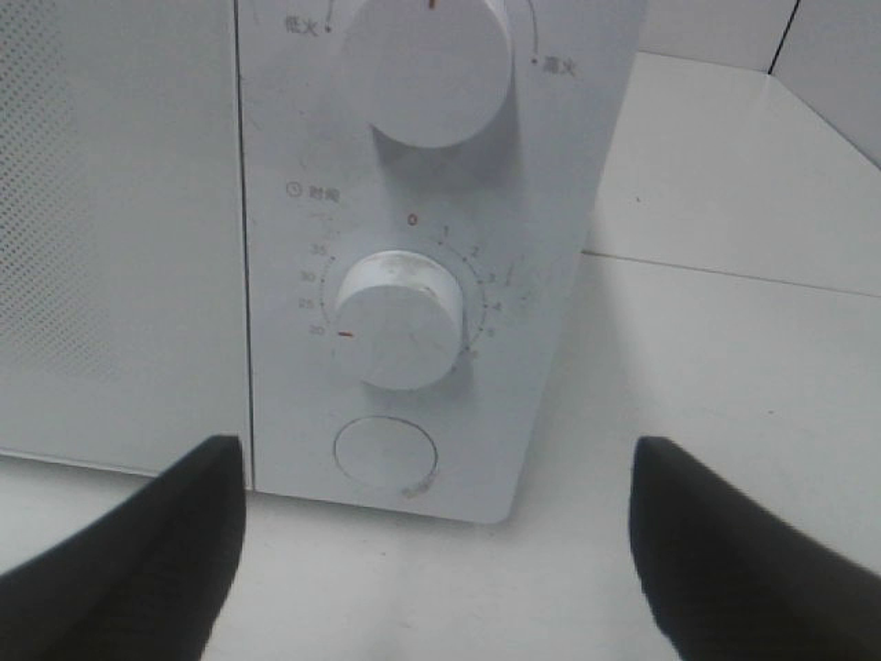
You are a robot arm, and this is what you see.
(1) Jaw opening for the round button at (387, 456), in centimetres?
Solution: 3.6 centimetres
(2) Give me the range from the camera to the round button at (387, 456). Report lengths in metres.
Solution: 0.239 metres
